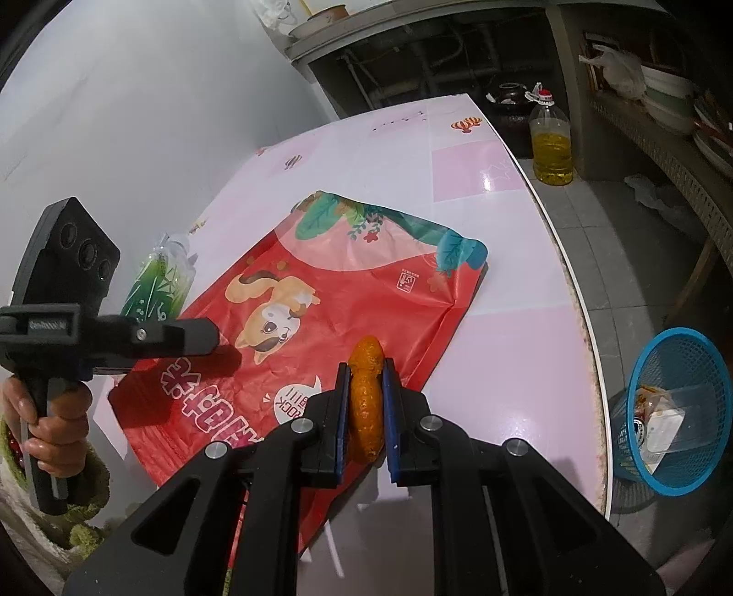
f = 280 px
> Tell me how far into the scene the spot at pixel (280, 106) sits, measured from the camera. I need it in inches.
about 31.4 inches
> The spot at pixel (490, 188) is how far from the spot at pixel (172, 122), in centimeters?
about 70.9 centimeters
